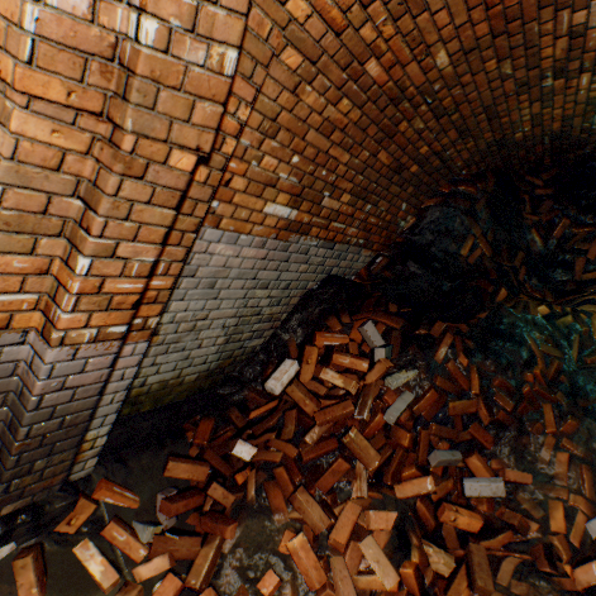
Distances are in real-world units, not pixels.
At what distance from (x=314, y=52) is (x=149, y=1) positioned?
39.8 inches

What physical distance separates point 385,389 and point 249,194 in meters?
1.88

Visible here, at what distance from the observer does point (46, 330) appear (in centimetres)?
194

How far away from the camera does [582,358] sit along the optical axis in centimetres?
408

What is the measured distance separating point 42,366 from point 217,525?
1690mm

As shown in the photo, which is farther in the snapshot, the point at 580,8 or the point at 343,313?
the point at 343,313

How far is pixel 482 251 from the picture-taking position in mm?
4970

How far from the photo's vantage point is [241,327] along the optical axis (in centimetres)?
355

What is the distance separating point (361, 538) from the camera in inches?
111

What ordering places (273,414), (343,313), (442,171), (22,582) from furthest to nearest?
(442,171) > (343,313) > (273,414) > (22,582)

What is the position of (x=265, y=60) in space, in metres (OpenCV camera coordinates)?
(-0.15, -1.15, 1.96)

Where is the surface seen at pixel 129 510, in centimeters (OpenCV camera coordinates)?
(-113, 146, 292)

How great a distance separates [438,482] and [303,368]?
149 cm

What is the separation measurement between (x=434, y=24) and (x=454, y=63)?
496 millimetres

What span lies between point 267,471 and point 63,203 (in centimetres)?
219

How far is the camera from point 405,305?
4.35m

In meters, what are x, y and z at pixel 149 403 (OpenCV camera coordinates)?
(-1.11, 0.80, 3.22)

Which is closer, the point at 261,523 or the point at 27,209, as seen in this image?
the point at 27,209

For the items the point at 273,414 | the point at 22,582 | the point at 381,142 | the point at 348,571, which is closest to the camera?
the point at 22,582

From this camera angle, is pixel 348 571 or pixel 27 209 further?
pixel 348 571

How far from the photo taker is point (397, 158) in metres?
3.60

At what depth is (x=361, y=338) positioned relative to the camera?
146 inches

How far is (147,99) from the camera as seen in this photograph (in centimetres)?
156
